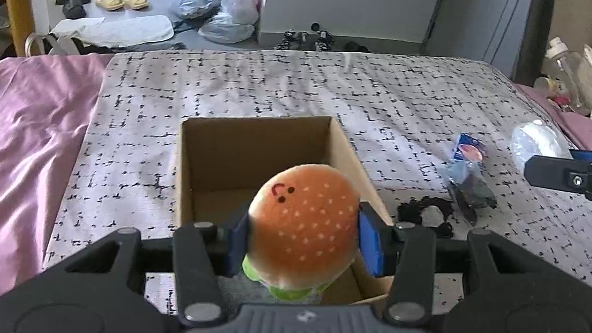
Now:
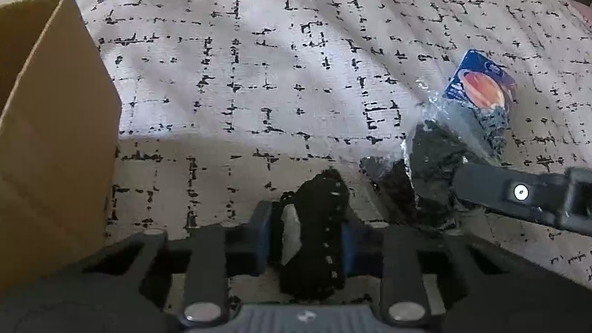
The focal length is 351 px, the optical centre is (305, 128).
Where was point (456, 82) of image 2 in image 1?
[458, 150]
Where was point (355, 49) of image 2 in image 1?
[409, 140]
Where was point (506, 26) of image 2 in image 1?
[477, 116]
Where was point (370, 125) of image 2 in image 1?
[424, 175]
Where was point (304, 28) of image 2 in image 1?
[381, 130]
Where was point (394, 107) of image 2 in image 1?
[432, 165]
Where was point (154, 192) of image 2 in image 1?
hidden
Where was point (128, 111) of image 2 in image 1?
hidden
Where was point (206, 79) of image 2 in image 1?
hidden
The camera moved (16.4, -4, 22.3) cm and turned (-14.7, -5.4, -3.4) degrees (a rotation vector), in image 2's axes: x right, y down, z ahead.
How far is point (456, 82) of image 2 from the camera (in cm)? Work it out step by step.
In image 1: (458, 150)
Lens distortion: too large to triangulate
Depth by eye ≈ 23.1 cm
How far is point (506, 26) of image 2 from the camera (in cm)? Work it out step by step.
In image 1: (477, 116)
Lens distortion: too large to triangulate
Depth by eye ≈ 32.1 cm
